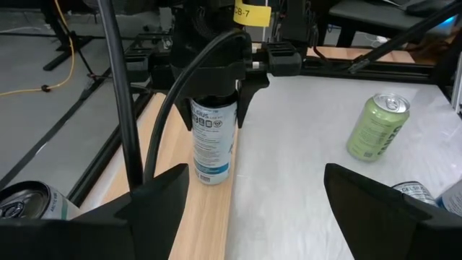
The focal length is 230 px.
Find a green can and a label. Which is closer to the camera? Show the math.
Green can: at (384, 116), depth: about 36.4 cm
Label: at (253, 15), depth: about 18.3 cm
Compare the depths: 18.3 < 36.4
Closer: label
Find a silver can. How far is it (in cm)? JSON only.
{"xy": [413, 188], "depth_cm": 33.9}
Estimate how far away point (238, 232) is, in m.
0.36
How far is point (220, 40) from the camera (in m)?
0.17
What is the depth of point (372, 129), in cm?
38.8
